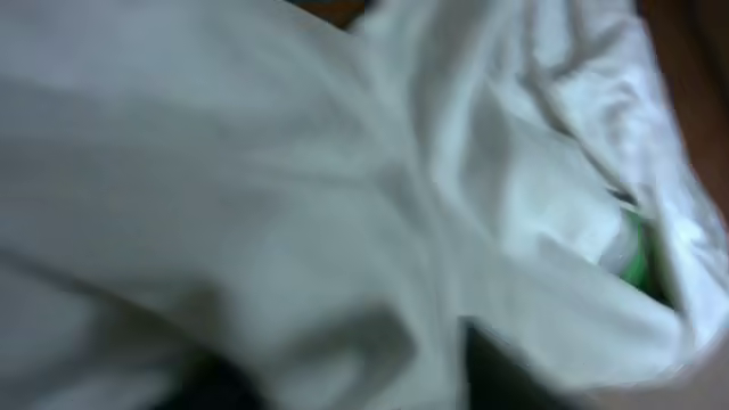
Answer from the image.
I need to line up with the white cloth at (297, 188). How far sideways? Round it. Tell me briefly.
Just about 0.02 m to the left.
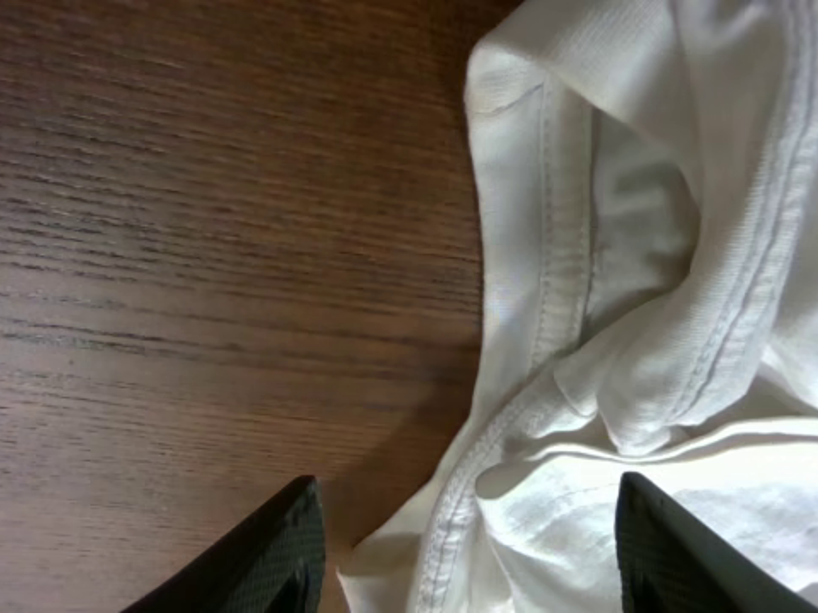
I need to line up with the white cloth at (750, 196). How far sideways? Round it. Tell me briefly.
Just about 0.04 m to the right.
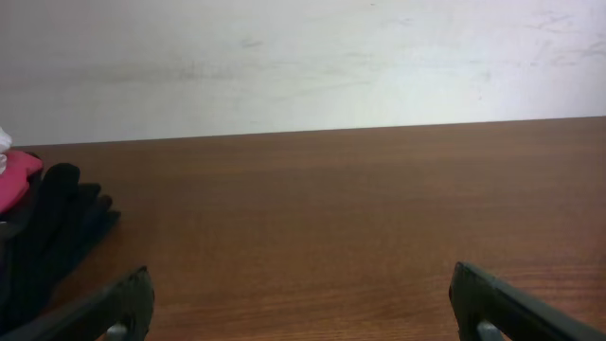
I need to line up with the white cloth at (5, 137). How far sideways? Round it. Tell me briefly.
Just about 0.29 m to the left.
